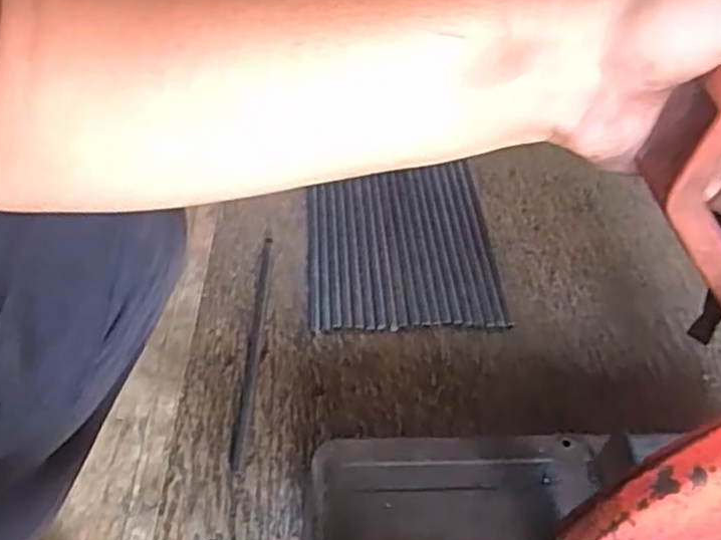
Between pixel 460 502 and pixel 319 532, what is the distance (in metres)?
0.119

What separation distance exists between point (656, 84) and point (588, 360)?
596mm

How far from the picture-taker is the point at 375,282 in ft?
2.742

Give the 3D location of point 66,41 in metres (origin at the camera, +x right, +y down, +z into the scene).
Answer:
(-0.101, -0.079, 0.251)

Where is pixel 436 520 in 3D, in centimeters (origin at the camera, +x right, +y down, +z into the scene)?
(6.1, 20.2, 59.2)

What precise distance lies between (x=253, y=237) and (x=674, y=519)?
68.9 cm

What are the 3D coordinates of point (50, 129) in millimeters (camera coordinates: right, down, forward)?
(-110, -50, 259)

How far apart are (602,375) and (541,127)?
0.571 metres

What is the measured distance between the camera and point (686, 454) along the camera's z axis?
24.9 cm

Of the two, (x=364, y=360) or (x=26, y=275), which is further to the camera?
(x=364, y=360)

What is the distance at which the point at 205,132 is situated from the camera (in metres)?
0.259

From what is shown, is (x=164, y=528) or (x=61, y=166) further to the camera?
(x=164, y=528)

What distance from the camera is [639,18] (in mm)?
226

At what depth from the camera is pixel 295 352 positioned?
2.552 ft

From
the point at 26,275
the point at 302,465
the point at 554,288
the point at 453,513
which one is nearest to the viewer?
the point at 26,275

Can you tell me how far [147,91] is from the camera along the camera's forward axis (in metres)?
0.252

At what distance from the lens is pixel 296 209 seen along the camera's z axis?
0.908 meters

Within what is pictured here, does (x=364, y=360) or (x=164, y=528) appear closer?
(x=164, y=528)

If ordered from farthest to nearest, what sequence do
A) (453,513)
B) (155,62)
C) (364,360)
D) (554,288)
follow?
(554,288) → (364,360) → (453,513) → (155,62)

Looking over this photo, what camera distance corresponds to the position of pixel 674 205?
0.826ft

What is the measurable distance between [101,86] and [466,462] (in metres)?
0.475

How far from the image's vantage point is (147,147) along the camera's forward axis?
0.861ft

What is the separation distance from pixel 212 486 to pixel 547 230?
1.698 feet
